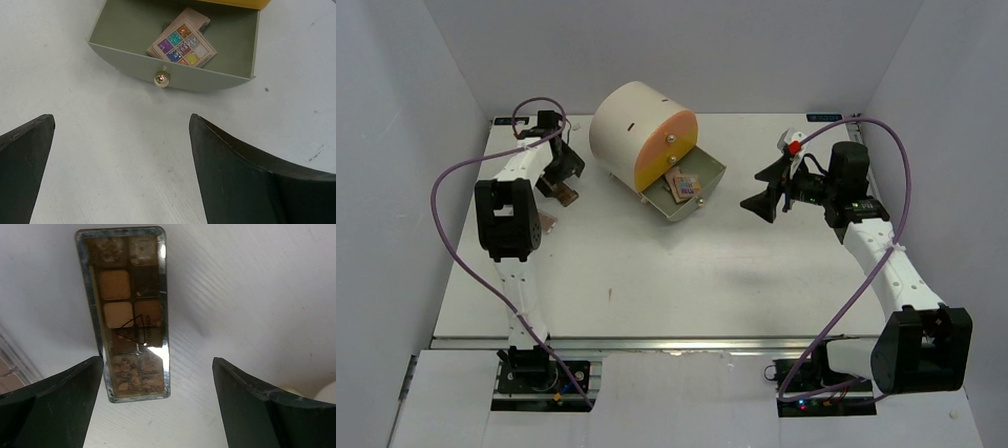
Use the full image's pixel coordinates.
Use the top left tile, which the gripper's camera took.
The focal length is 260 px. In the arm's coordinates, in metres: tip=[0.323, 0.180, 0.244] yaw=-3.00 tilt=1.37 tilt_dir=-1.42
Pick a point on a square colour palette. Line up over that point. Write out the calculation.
Square colour palette: pixel (182, 45)
Spot straight below the gripper: (132, 181)
Offset right in the image ≈ 0.075 m
Offset up in the image ≈ 0.183 m
Image right, in the arm's axes = (cos(yaw), sin(yaw)) = (cos(-3.00), sin(-3.00)) = (-0.990, -0.141)
Image up, in the arm's axes = (-sin(yaw), cos(yaw)) = (0.141, -0.990)
Move = offset right * image right + offset up * image up = 0.075 * (-0.990, -0.141) + 0.183 * (0.141, -0.990) = (-0.048, -0.192) m
Goal = tip + move = (0.323, 0.180) + (-0.048, -0.192) = (0.275, -0.012) m
Length of the move = sqrt((-0.048)^2 + (-0.192)^2) = 0.198 m
Already lined up (within 0.02 m)? 0.198 >= 0.02, so no
